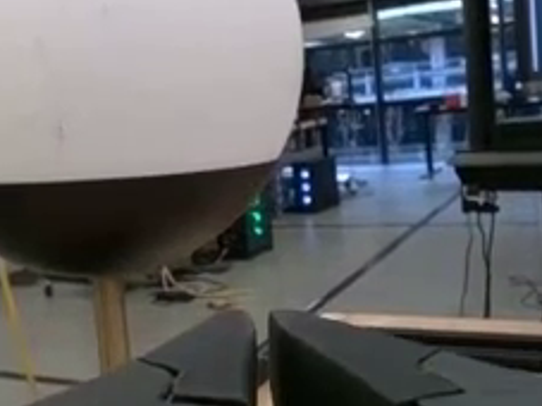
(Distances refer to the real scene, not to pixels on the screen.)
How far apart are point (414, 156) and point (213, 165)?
5219mm

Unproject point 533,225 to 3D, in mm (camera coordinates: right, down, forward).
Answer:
(1330, 117, 4147)

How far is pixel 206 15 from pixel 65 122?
6.7 centimetres

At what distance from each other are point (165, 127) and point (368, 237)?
4.488 metres

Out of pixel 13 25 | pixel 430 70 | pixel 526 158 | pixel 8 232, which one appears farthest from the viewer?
pixel 430 70

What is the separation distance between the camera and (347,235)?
4851mm

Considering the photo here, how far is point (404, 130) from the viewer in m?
5.409

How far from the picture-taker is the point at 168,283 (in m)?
4.134

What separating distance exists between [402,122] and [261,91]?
5180 mm

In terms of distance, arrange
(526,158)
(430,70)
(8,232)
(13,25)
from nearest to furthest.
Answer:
(13,25) → (8,232) → (526,158) → (430,70)

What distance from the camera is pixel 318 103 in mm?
5360

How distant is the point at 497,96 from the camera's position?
1.441 metres

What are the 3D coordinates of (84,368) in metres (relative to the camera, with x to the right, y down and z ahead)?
(-0.800, 0.709, 3.233)

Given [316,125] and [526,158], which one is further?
[316,125]

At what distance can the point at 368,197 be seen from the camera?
542.9 centimetres

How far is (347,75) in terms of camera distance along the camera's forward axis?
17.712ft

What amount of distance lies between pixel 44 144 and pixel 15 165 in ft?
0.050

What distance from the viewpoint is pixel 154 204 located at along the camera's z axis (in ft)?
1.001

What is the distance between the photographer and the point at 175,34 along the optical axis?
283mm

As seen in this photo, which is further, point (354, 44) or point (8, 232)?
point (354, 44)

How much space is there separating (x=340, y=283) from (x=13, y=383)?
5.292 ft

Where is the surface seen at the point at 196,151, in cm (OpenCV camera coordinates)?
(-2.9, -2.0, 29.8)
